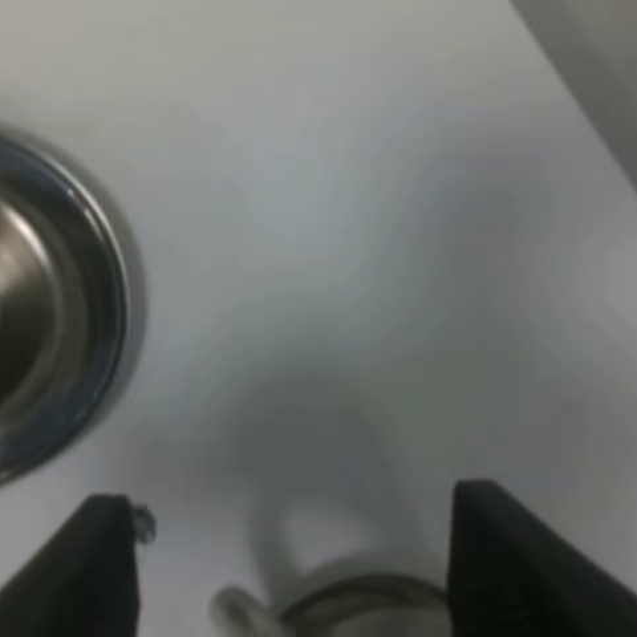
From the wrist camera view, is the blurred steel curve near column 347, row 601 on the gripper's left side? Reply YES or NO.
NO.
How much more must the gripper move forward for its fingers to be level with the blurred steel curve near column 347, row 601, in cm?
8.1
